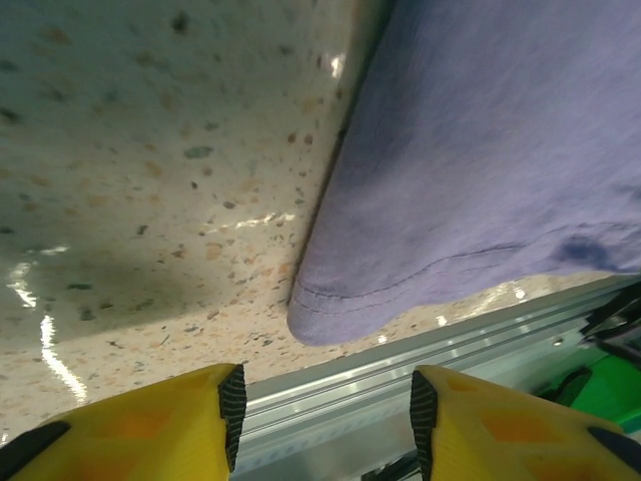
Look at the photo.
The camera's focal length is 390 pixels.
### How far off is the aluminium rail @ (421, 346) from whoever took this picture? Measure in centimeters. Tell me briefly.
Depth: 19.7 cm.

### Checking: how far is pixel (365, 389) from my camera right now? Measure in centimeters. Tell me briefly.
Somewhere near 21.3 cm.

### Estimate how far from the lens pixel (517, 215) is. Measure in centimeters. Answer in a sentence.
I'd estimate 11.4 cm.

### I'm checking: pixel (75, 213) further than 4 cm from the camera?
yes

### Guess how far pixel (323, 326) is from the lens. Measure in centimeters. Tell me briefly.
Roughly 10.7 cm from the viewpoint.

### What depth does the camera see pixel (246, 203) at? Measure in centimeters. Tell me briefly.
7.6 cm from the camera.

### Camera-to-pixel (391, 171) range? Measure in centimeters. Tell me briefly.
7.9 cm.

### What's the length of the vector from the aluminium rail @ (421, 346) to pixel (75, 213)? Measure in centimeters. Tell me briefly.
Somewhere around 17.2 cm.

